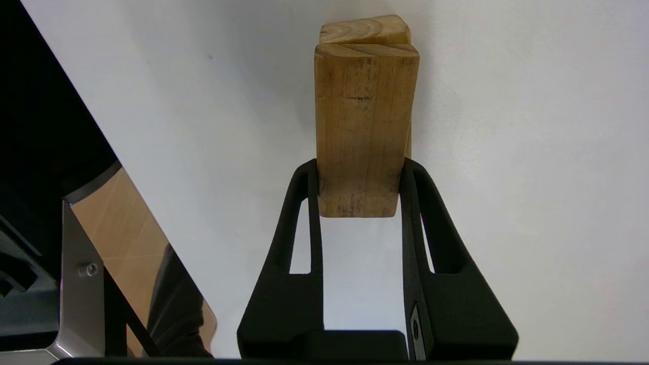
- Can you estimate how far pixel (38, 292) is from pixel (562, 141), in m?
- 0.35 m.
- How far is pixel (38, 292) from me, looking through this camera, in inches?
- 8 in.
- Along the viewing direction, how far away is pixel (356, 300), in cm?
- 30 cm.
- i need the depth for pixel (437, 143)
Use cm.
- 22 cm.
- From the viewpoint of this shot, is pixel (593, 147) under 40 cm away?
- Yes.
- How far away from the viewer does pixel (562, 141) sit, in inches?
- 9 in.
